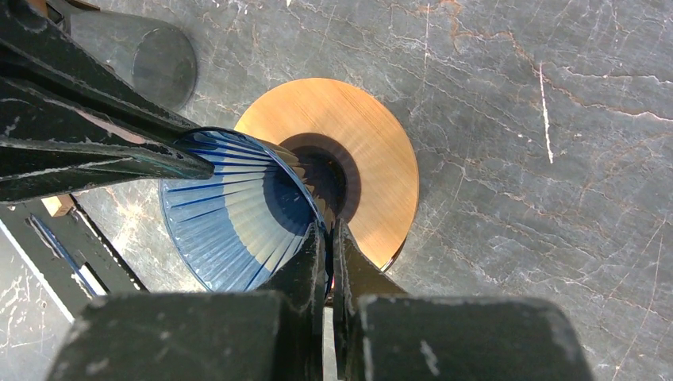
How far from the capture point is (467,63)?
0.25 m

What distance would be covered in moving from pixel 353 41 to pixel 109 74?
20.0 cm

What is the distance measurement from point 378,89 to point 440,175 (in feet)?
0.27

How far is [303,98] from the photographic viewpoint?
19.1cm

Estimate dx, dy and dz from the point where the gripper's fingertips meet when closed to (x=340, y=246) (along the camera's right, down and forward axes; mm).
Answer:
(3, 1, -39)

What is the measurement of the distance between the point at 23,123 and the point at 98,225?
0.37 meters

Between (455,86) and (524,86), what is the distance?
4.6 centimetres

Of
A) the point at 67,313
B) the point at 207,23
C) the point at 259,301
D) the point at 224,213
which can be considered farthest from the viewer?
the point at 67,313

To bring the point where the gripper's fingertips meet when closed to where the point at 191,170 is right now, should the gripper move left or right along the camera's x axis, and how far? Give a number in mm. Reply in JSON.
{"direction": "left", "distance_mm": 59}

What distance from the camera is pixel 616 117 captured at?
8.69 inches

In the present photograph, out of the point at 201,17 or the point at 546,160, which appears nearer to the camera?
the point at 546,160

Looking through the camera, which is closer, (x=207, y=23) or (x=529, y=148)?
(x=529, y=148)

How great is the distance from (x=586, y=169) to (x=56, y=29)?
28.4cm

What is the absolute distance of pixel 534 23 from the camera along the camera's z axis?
0.755ft

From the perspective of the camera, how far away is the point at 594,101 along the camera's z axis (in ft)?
0.73

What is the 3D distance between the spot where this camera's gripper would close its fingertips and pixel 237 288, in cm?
6.8

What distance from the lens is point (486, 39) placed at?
0.24m

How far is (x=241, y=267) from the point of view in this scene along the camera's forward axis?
0.610 ft

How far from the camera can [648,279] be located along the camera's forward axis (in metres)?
0.23

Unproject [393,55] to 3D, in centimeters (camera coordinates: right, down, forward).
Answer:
(4.5, -10.5, 26.4)

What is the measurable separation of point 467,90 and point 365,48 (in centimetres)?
8.5

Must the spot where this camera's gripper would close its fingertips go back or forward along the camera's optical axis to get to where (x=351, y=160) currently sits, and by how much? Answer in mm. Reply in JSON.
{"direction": "forward", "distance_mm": 36}

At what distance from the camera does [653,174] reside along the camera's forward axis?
0.22 metres

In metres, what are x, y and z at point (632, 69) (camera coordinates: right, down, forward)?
(0.188, -0.077, 0.215)

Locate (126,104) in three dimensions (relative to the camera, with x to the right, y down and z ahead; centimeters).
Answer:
(-7.2, -3.0, 11.8)

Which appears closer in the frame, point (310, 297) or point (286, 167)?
point (310, 297)

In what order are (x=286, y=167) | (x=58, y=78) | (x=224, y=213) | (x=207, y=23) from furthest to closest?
(x=207, y=23) → (x=224, y=213) → (x=286, y=167) → (x=58, y=78)
